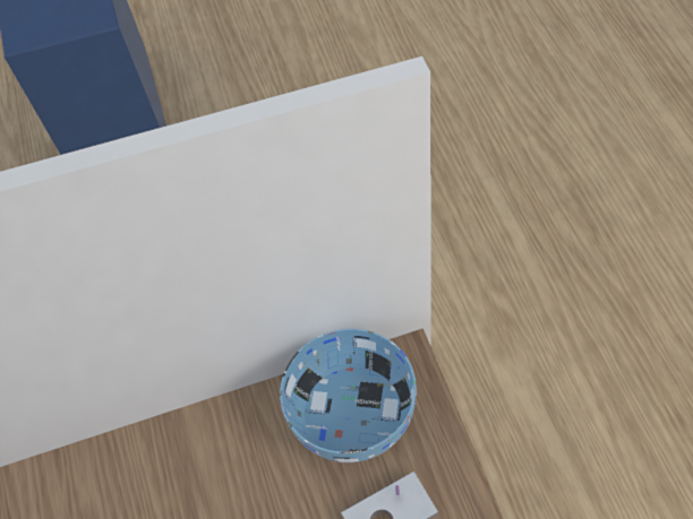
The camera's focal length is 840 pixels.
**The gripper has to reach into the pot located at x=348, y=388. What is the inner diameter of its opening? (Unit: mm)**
150 mm

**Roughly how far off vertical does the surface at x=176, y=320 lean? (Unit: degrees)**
0 degrees

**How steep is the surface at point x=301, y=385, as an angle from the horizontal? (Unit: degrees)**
67 degrees

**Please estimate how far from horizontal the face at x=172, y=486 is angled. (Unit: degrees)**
0 degrees

